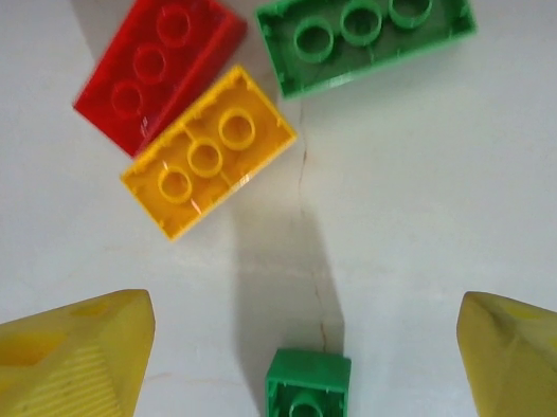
Does the ray from the fingers go within 1 inch of the red brick located at (160, 68)? Answer yes or no.
Answer:
No
Distance from the end of the fingers to the yellow brick located at (208, 150), please. Answer in a sentence.
Answer:
From the fingertips, the distance to the yellow brick located at (208, 150) comes to 3.0 inches.
I'm trying to aim at the green brick located at (364, 15) — tell me the sideways and up/down shift. Answer in a sentence.
Answer:
The end effector points straight at the green brick located at (364, 15) after shifting 0.7 inches to the right and 2.2 inches up.
Please estimate how far the red brick located at (160, 68) lies ahead of the gripper tips along its pointing axis. Answer in a sentence.
Answer:
The remaining forward travel before the fingers are even with the red brick located at (160, 68) is 3.1 inches.
